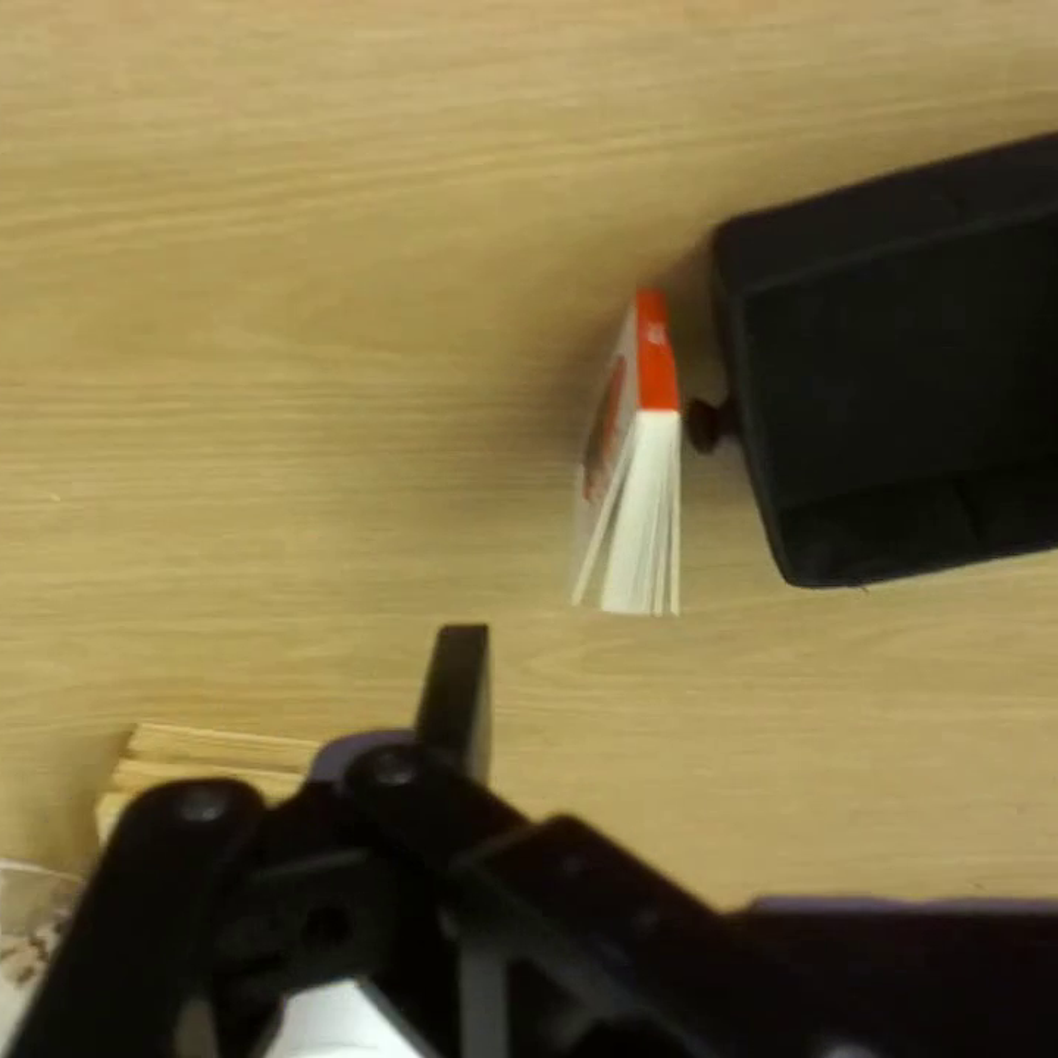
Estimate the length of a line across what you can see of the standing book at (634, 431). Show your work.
Physical size ~ 12.9 cm
Edges: (623, 615), (643, 289)
Size in pixels = sqrt((643 - 623)**2 + (615 - 289)**2) = 327 px
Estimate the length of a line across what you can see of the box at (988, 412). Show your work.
Physical size ~ 15.2 cm
Edges: (933, 163), (1020, 554)
Size in pixels = sqrt((1020 - 933)**2 + (554 - 163)**2) = 401 px
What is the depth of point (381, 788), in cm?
11.2
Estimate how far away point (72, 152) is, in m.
0.410
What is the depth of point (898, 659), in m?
0.542
